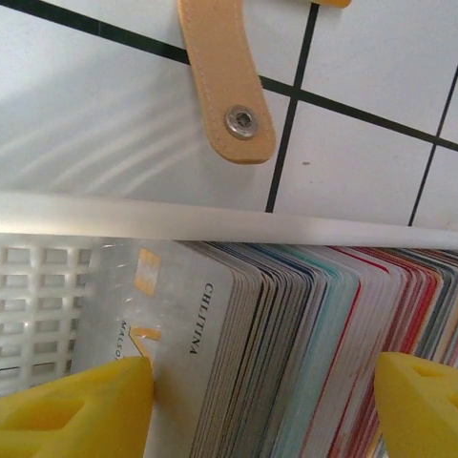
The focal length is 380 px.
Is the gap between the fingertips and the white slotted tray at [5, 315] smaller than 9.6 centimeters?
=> yes
